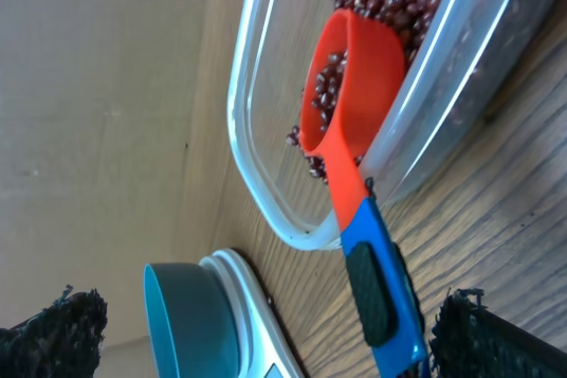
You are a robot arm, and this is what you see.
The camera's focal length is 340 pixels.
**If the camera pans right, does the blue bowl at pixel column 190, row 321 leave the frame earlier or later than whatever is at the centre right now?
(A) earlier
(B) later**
A

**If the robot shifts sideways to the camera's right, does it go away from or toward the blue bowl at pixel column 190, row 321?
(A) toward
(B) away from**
B

